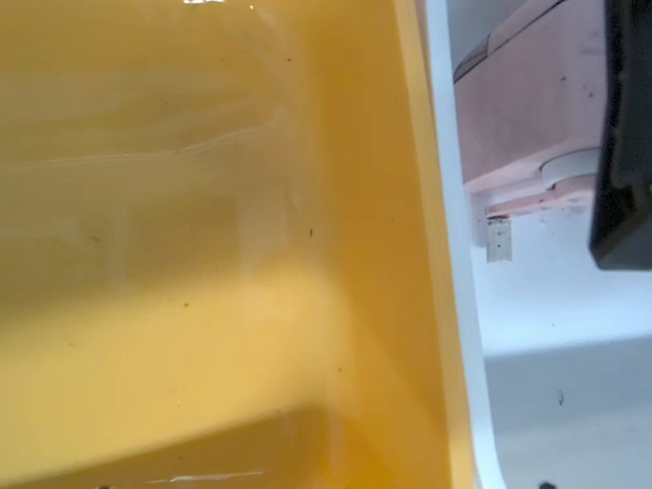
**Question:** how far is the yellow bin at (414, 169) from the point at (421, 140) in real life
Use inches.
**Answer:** 0.3

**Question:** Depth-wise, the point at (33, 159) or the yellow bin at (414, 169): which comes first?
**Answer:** yellow bin at (414, 169)

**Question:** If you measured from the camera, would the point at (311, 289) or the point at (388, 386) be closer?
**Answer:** point at (388, 386)

